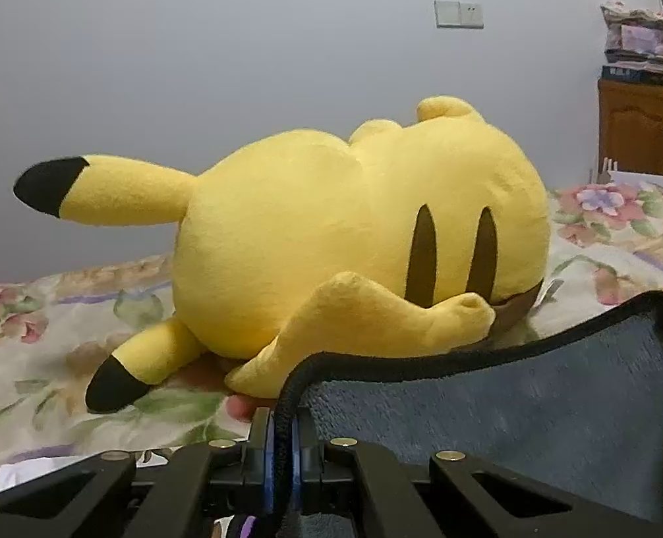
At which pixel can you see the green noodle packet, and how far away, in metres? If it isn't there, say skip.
skip
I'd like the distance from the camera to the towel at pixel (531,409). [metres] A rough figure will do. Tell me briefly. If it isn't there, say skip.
Somewhere near 0.21 m.
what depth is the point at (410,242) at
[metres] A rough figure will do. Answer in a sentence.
The point at (410,242) sits about 0.43 m away.
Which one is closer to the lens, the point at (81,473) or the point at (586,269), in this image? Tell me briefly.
Closer: the point at (81,473)
